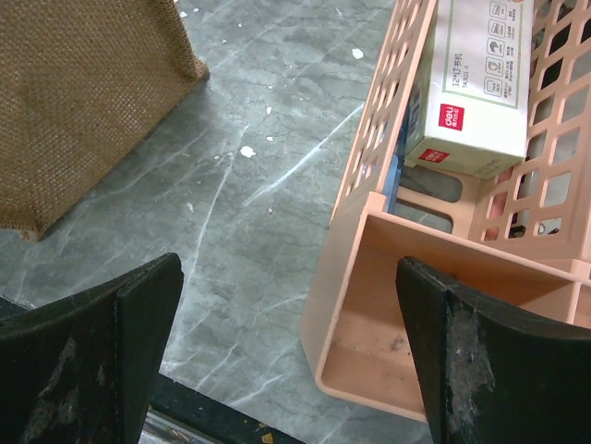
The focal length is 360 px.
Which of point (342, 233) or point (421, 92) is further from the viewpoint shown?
point (421, 92)

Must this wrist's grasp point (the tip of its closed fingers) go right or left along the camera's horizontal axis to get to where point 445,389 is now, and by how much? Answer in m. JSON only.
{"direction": "right", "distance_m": 0.044}

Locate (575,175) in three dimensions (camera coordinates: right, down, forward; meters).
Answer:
(0.112, -0.018, 0.146)

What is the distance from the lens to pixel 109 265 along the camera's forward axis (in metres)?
0.201

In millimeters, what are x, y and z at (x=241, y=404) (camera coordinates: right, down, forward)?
(-33, 101, 198)

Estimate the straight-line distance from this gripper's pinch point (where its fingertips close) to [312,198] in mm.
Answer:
73

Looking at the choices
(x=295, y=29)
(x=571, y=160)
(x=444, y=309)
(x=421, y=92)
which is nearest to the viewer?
(x=444, y=309)

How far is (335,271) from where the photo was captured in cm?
14.3

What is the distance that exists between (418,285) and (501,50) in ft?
0.480

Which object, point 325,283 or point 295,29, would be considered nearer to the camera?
point 325,283

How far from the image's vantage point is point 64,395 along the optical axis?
73mm

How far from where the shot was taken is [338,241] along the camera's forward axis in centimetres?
16.1

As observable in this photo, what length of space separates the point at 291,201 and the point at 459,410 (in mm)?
143

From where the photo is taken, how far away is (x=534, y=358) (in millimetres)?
65

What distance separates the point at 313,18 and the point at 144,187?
0.149 m

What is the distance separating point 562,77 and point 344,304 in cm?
15.9

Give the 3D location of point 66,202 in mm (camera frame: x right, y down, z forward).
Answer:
(-129, -9, 197)

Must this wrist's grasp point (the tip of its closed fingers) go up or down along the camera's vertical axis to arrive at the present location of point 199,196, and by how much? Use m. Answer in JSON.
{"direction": "up", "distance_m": 0.030}

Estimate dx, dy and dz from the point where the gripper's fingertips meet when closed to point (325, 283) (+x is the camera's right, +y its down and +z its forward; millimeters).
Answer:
(13, 11, 8)

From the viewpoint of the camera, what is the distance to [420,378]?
4.90 inches

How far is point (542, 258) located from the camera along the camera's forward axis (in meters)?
0.150

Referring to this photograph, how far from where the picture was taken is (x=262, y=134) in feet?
0.714

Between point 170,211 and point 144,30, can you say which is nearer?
point 144,30

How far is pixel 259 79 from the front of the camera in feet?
0.728

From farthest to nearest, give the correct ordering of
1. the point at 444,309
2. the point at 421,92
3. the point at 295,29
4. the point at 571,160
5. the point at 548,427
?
the point at 295,29, the point at 421,92, the point at 571,160, the point at 444,309, the point at 548,427

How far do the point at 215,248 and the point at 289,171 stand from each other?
6.2 cm

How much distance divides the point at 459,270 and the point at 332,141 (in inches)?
4.02
